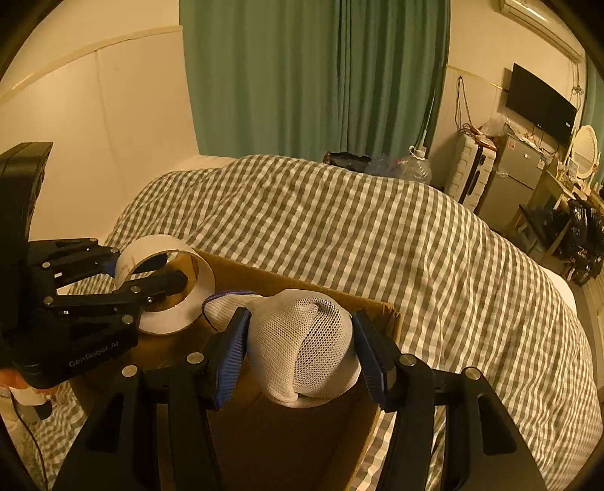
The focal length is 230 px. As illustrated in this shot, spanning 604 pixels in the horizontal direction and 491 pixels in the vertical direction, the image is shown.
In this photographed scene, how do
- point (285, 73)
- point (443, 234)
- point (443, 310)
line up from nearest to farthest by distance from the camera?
point (443, 310), point (443, 234), point (285, 73)

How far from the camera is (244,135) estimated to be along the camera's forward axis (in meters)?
1.074

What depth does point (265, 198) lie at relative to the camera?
373 millimetres

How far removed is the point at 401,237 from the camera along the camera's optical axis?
12.39 inches

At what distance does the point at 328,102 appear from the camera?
1709mm

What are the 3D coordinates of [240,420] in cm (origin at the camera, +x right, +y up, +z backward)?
(-5.8, -16.1, -17.9)

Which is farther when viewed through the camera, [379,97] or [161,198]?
[379,97]

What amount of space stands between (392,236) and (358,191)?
3.58 inches

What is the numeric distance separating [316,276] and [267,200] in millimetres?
147

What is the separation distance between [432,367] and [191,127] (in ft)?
3.207

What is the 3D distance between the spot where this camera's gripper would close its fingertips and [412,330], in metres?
0.188

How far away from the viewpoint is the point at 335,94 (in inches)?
68.28

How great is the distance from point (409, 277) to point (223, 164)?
71.4cm

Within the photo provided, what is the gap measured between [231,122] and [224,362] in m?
1.157

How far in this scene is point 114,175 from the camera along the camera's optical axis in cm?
51.8

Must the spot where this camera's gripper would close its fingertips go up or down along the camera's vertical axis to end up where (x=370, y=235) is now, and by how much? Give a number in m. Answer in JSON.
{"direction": "up", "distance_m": 0.063}

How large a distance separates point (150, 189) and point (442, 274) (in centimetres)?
62.2

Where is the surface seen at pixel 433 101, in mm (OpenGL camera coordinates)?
(1153, 1321, -1463)

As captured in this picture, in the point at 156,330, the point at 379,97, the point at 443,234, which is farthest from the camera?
the point at 379,97

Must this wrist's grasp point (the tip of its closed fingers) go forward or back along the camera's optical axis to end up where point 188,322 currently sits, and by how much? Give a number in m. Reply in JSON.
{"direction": "forward", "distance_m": 0.072}

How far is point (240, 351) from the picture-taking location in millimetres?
91

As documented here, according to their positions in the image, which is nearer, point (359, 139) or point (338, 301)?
point (338, 301)

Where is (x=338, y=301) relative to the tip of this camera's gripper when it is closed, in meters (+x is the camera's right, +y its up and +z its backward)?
(0.030, -0.002, -0.058)

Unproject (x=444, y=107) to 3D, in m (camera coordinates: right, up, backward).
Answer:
(1.212, 1.233, -1.410)

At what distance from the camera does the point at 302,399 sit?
92mm

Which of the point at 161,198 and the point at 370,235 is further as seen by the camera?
the point at 161,198

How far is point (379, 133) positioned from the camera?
1.906m
